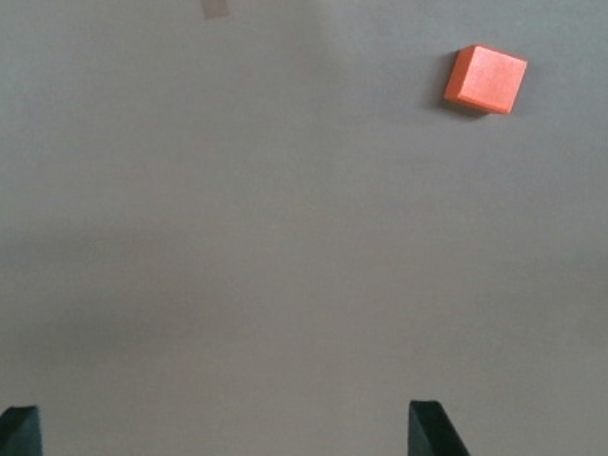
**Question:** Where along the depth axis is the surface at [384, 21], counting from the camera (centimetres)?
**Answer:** 57.1 cm.

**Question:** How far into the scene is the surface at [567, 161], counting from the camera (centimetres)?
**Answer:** 60.8 cm.

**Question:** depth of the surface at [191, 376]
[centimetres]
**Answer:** 63.0 cm.

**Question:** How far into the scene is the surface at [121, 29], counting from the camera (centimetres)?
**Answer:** 55.9 cm.

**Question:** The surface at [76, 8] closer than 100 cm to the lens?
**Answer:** Yep.

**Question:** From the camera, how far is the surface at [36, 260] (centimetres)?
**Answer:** 59.8 cm.

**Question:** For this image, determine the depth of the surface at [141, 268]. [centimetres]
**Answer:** 60.5 cm.

